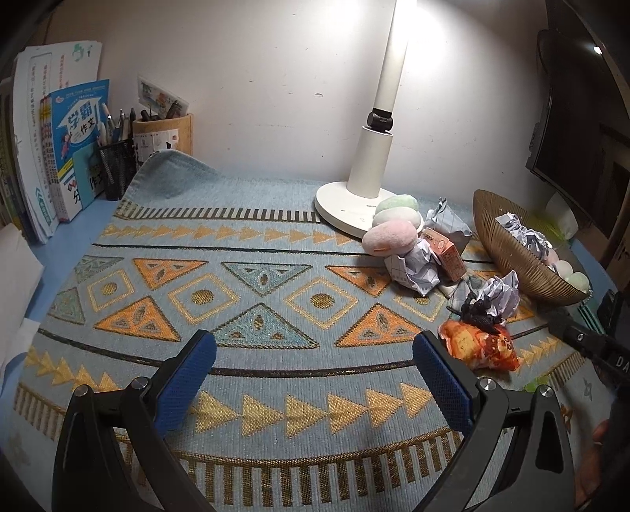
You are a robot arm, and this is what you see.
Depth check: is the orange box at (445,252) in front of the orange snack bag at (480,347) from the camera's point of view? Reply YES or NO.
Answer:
NO.
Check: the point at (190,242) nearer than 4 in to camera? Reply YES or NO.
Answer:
NO.
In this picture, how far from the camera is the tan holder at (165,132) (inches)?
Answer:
9.6 in.
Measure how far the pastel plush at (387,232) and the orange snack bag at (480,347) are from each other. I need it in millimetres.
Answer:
131 mm.
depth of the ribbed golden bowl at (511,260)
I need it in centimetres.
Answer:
22.0 cm.
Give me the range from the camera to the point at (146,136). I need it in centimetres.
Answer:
23.3 cm.
